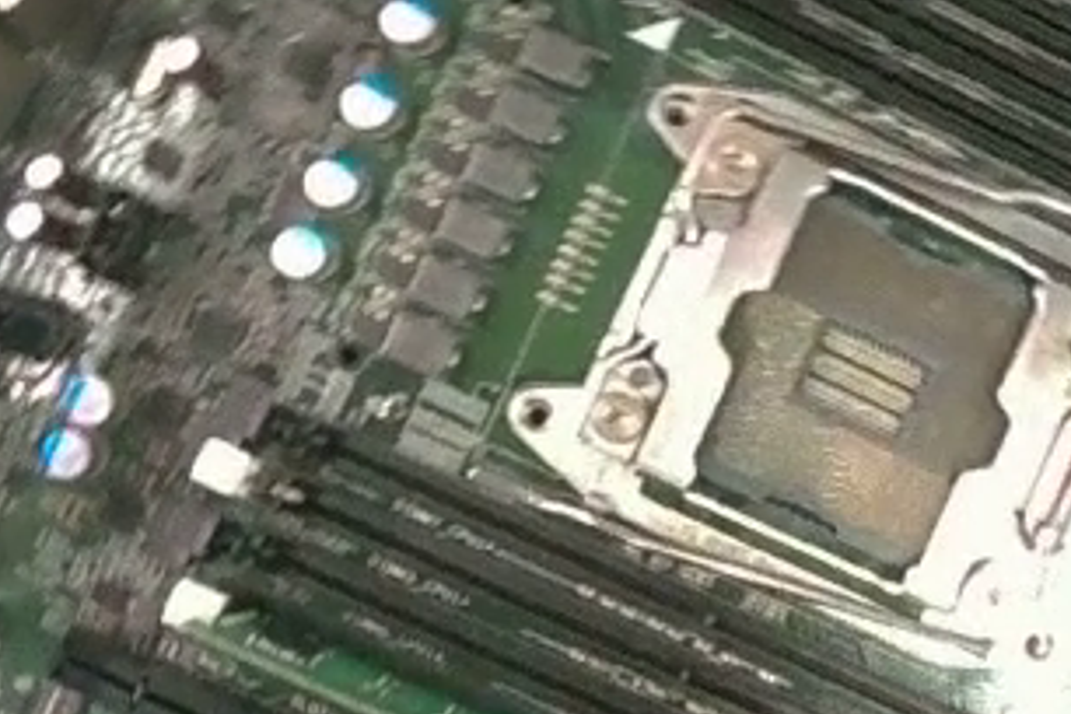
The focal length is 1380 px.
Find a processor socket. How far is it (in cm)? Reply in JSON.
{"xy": [869, 362], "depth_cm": 23.4}
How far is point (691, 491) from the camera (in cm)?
23.1
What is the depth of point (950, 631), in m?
0.237
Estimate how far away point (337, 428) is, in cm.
22.8
